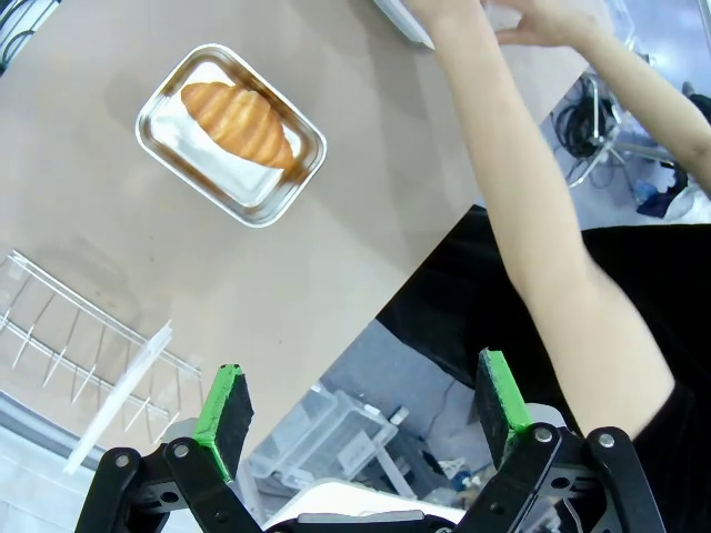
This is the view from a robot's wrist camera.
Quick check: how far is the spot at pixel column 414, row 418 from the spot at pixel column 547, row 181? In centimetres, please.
Straight line: 199.2 centimeters.
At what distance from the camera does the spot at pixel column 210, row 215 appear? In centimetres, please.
I'd say 44.7 centimeters.
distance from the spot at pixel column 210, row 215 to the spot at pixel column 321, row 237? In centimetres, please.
They're about 14.4 centimeters apart.
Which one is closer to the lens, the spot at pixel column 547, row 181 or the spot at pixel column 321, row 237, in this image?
The spot at pixel column 547, row 181.
